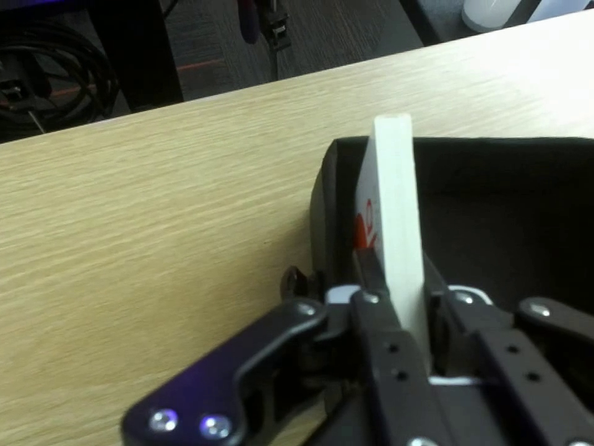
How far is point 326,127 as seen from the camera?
0.298 m

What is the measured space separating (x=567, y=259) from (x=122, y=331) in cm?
25.4

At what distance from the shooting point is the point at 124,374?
0.231m

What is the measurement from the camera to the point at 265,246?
0.861 feet

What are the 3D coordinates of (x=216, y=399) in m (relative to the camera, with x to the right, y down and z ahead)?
(-0.016, 0.034, 0.089)

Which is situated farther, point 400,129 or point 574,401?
point 400,129

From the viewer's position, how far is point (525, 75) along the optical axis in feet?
1.077

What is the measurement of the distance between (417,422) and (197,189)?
222 millimetres

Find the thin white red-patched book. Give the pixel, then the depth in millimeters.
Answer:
[395, 167], 147 millimeters

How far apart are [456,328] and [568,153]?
0.564 feet

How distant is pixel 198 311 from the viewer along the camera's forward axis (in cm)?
24.5

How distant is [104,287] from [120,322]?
0.022 metres

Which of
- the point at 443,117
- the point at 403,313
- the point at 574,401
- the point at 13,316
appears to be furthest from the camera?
the point at 443,117

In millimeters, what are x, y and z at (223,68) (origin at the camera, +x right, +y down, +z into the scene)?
(-197, -414, 1227)

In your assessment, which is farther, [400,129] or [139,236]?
[139,236]

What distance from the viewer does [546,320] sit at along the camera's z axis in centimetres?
11.3

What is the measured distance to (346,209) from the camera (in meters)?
0.252

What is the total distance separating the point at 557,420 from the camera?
73 mm
